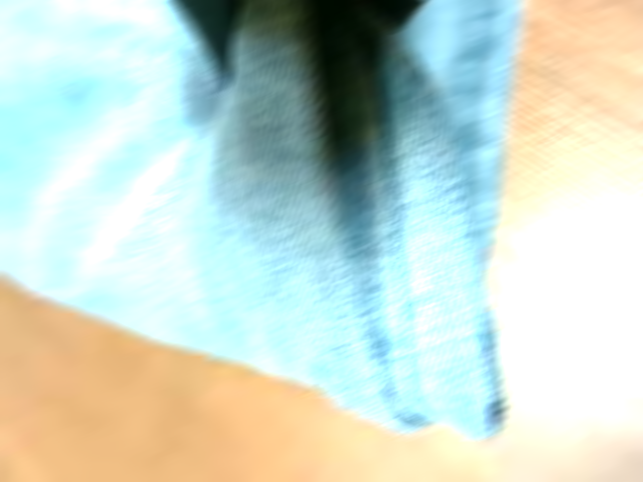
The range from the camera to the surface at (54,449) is 23.6 centimeters.
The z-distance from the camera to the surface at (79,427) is 23.0 centimeters.
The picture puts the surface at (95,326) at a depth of 22.3 centimeters.
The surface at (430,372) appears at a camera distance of 10.7 centimeters.
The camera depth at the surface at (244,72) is 7.3 centimeters.
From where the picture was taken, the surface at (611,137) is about 15.5 centimeters away.
